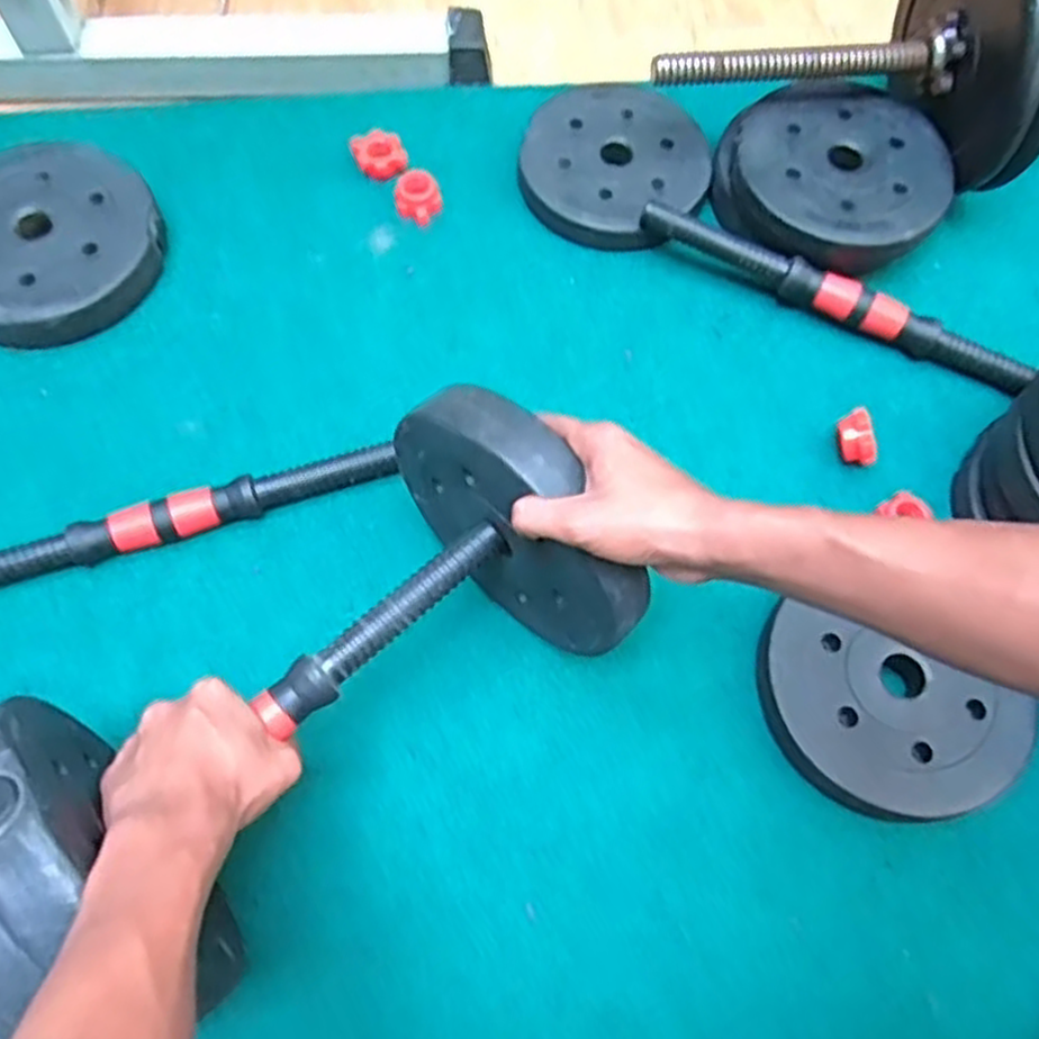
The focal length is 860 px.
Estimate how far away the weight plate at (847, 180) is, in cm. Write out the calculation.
Opposite edges: (712, 178), (954, 178)
Real size ≈ 21.1 cm
Apparent size = 954 - 712 = 242 px
Distance from the camera = focal length × real size / apparent size = 860 × 21.1 / 242 = 75.0 cm
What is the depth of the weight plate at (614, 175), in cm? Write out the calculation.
Opposite edges: (518, 166), (711, 166)
Real size ≈ 17.6 cm
Apparent size = 711 - 518 = 193 px
Distance from the camera = focal length × real size / apparent size = 860 × 17.6 / 193 = 78.4 cm
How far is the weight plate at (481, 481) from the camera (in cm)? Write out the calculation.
Opposite edges: (435, 394), (616, 647)
Real size ≈ 19.4 cm
Apparent size = √((616 - 435)² + (647 - 394)²) = 311 px
Distance from the camera = focal length × real size / apparent size = 860 × 19.4 / 311 = 53.6 cm
